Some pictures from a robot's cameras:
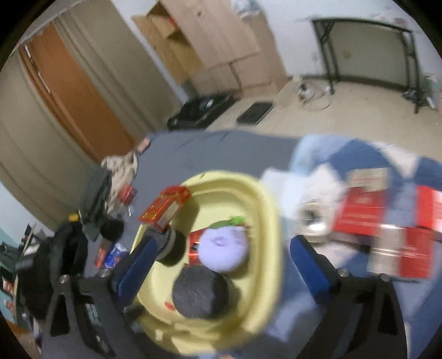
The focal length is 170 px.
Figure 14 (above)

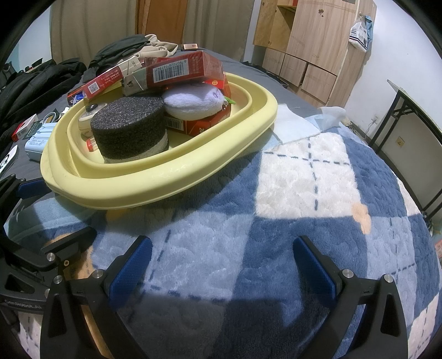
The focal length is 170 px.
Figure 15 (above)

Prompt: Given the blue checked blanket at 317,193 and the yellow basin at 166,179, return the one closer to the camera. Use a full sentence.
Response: Looking at the blue checked blanket at 317,193 and the yellow basin at 166,179, the camera sits closer to the yellow basin.

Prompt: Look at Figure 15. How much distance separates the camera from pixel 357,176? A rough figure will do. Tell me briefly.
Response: Pixel 357,176 lies at roughly 16 centimeters from the camera.

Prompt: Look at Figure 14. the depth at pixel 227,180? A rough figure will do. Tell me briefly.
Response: Pixel 227,180 is at a depth of 32 centimeters.

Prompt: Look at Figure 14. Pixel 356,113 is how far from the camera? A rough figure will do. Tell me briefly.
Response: Measured from the camera, pixel 356,113 is 92 centimeters away.

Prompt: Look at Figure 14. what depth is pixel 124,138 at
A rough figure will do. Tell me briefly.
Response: Pixel 124,138 is at a depth of 161 centimeters.

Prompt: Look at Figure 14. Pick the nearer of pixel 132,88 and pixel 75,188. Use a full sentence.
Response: Of pixel 75,188 and pixel 132,88, the one nearer the lens is pixel 75,188.

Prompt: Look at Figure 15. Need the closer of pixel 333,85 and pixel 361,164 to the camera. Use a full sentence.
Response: Of pixel 333,85 and pixel 361,164, the shallower in depth is pixel 361,164.

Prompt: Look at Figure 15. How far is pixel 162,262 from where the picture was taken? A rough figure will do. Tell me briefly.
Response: The depth at pixel 162,262 is 11 centimeters.

